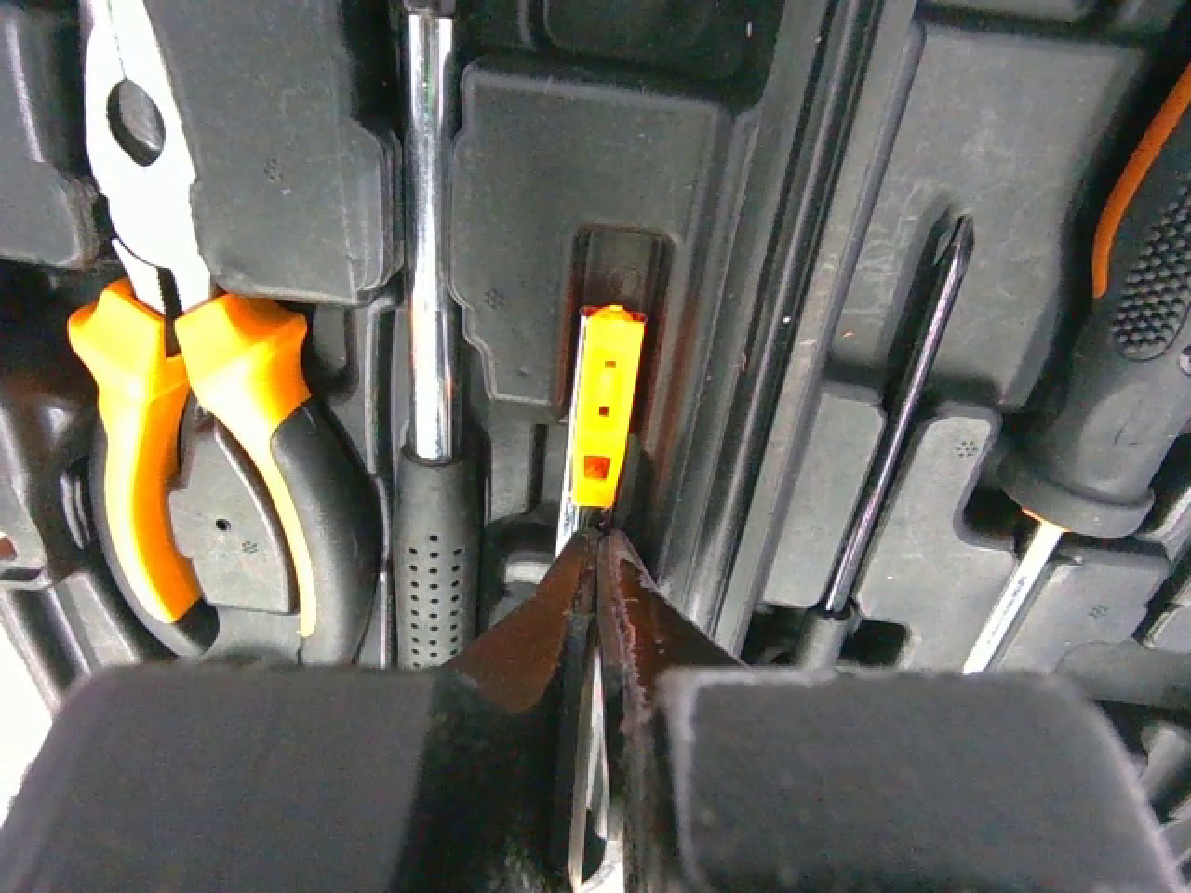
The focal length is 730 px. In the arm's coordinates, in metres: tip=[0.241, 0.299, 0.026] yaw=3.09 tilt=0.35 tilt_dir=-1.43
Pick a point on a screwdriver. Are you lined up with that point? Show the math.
Screwdriver: at (1082, 469)
Where the gripper would land: (598, 545)
Offset right in the image ≈ 0.085 m
Offset up in the image ≈ 0.026 m
Image right, in the arm's axes = (cos(yaw), sin(yaw)) = (cos(3.09), sin(3.09)) = (-0.999, 0.052)
Image up, in the arm's axes = (-sin(yaw), cos(yaw)) = (-0.052, -0.999)
Move = offset right × image right + offset up × image up = 0.085 × (-0.999, 0.052) + 0.026 × (-0.052, -0.999) = (-0.086, -0.022) m
New position = tip + move = (0.241, 0.299) + (-0.086, -0.022) = (0.155, 0.277) m
Length of the move = √((-0.086)² + (-0.022)²) = 0.089 m
Lined up (within 0.02 m)? 0.089 ≥ 0.02, so no
